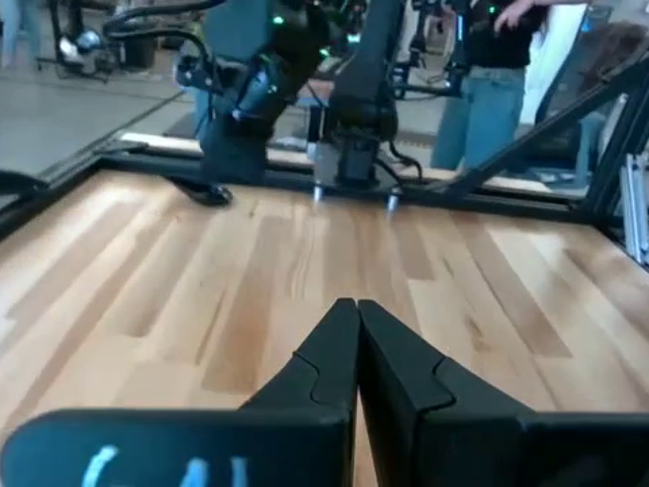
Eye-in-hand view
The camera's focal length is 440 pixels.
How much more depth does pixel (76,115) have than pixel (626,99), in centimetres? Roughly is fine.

322

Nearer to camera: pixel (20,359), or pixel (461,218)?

pixel (20,359)

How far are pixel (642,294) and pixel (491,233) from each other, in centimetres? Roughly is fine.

18

